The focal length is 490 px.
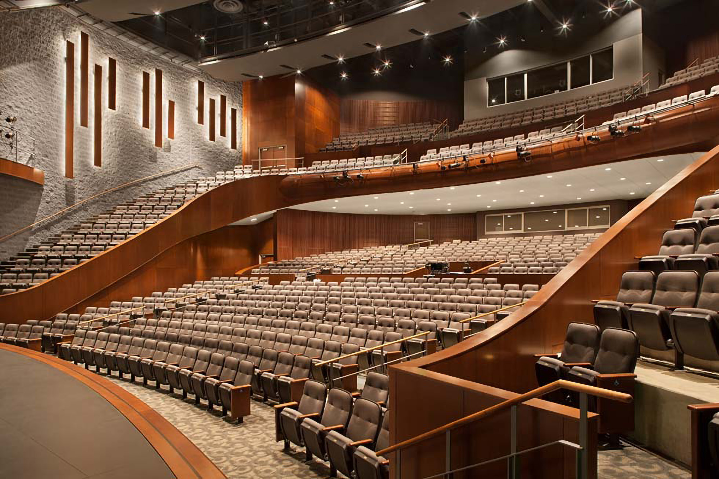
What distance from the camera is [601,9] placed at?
13430 millimetres

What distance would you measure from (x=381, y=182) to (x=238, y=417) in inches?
334

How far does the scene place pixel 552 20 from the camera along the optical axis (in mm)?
14219

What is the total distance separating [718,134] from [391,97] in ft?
36.2

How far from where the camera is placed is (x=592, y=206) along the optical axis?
12781mm

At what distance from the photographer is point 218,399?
4430mm

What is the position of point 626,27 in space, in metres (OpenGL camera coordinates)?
(7.05, 5.61, -12.98)

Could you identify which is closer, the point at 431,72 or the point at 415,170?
the point at 415,170

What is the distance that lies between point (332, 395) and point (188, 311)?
5315mm

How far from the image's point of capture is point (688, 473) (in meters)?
2.12

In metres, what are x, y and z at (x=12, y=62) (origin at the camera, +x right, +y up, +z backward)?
(-6.94, 3.54, -9.84)

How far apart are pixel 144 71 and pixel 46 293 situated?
7.02 m

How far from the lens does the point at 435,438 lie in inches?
82.7

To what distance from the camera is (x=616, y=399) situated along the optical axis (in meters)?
1.36

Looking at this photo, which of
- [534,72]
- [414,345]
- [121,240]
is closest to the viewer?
[414,345]

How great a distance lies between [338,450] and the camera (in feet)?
9.83

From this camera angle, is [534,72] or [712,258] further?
[534,72]

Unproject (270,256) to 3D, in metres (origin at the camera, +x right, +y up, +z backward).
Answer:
(-2.54, -0.47, -14.10)

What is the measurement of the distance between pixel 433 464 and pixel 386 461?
0.64 meters

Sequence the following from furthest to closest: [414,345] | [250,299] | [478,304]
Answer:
[250,299] → [478,304] → [414,345]

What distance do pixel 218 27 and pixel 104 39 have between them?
3473 millimetres

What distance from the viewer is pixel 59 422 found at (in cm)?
242

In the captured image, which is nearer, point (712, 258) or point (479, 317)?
point (712, 258)
